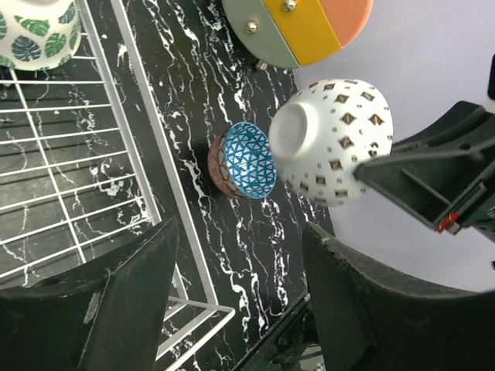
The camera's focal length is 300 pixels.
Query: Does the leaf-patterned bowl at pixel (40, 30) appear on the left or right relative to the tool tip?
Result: left
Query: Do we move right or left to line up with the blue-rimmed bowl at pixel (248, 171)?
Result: right
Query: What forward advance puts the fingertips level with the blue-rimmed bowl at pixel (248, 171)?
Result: 10.3 in
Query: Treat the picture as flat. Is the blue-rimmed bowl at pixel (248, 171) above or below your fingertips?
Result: above
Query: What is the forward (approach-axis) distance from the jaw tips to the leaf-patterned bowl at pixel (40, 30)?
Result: 7.0 in
